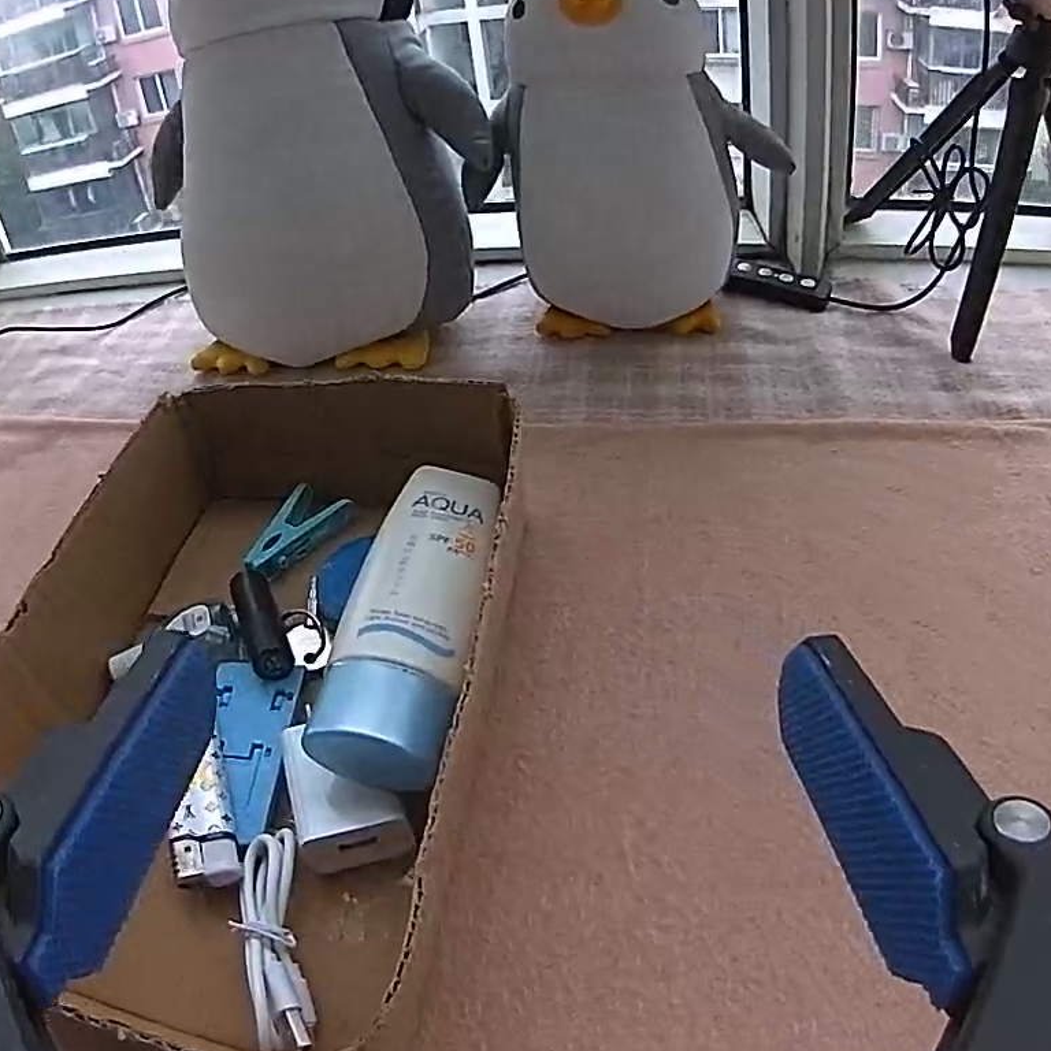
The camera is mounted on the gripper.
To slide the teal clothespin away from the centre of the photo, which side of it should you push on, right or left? right
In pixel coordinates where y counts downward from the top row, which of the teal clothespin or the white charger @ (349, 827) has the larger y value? the white charger
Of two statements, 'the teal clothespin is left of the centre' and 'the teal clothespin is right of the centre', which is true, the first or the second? the first
